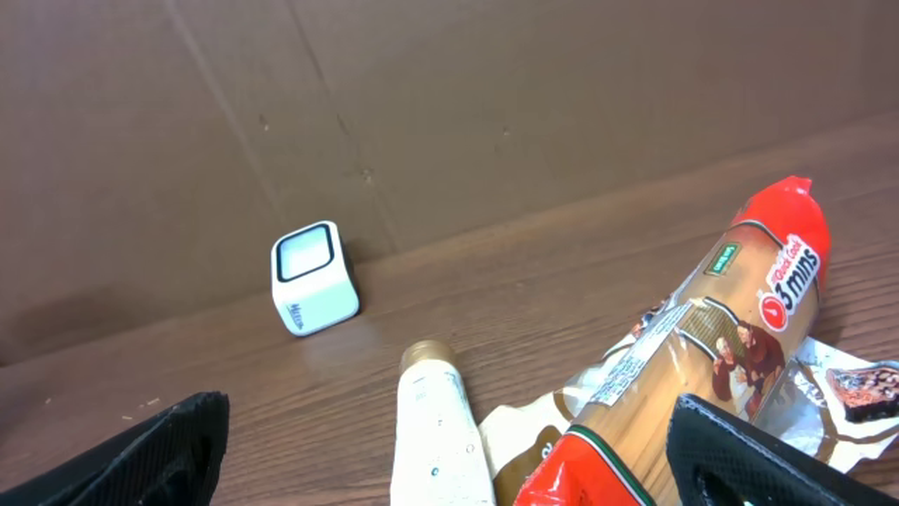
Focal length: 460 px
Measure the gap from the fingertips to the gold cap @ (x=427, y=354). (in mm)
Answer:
About 258 millimeters.
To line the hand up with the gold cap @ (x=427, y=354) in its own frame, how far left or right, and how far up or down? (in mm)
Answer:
15 millimeters left, 146 millimeters down.
